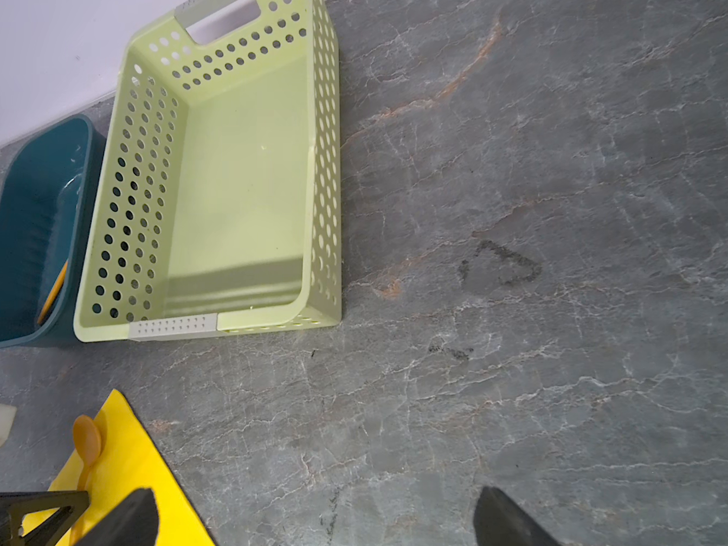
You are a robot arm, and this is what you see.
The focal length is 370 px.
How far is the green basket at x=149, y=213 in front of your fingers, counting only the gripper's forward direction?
301 millimeters
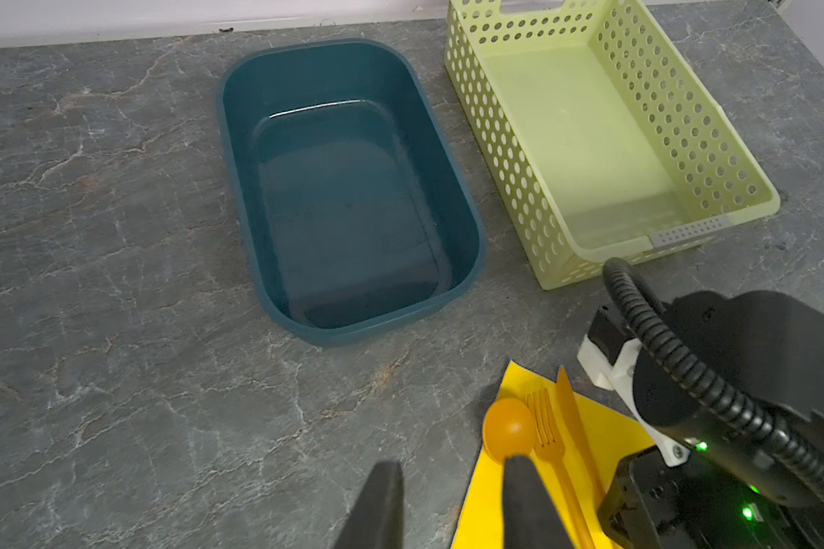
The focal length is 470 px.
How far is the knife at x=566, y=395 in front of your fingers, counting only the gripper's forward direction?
209 millimeters
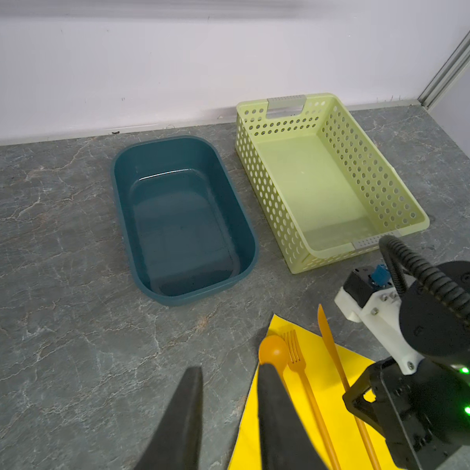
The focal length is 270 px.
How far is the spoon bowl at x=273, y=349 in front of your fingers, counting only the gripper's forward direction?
175 millimeters
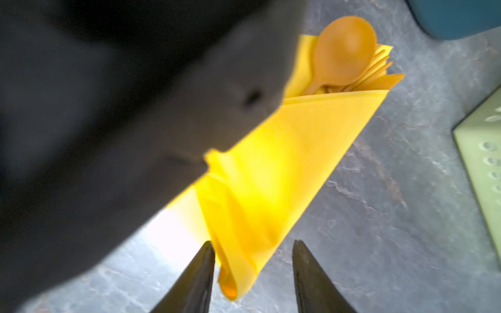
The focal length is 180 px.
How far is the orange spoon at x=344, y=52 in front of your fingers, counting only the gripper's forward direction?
77 millimeters
